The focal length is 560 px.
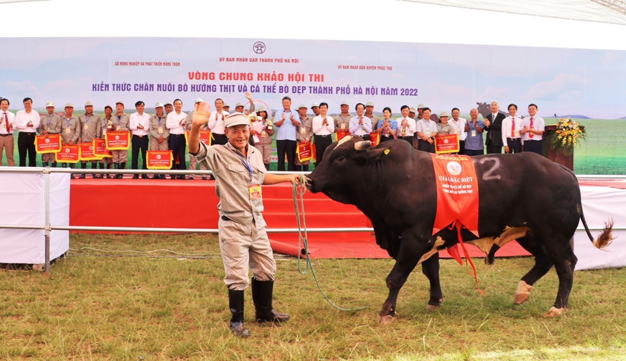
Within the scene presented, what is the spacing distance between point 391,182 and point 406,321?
123 centimetres

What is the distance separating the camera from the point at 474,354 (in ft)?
13.2

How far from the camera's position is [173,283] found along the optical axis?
6074 millimetres

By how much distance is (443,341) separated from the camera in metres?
4.36

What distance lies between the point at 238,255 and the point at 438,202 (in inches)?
71.5

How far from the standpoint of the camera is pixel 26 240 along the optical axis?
6.66 meters

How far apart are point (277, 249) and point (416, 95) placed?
28.5 feet

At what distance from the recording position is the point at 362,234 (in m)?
9.03

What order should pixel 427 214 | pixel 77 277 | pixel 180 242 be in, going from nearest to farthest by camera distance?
1. pixel 427 214
2. pixel 77 277
3. pixel 180 242

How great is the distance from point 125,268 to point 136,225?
2468mm

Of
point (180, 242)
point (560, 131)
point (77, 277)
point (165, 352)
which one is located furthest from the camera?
point (560, 131)

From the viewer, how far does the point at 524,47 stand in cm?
1563

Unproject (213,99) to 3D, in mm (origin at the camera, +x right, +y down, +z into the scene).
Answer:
(-2631, -2148, 14945)

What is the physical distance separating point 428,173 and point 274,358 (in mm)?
2187

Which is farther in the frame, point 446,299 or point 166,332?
point 446,299

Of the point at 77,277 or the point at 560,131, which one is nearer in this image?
the point at 77,277

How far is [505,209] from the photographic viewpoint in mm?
5164

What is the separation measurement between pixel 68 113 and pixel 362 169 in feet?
33.1

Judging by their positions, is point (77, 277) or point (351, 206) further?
point (351, 206)

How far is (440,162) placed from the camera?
518 cm

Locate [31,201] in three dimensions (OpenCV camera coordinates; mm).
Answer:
(-3321, 242, 6668)

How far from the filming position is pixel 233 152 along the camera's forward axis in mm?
4613

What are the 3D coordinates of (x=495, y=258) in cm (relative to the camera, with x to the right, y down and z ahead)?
(250, 107, 775)
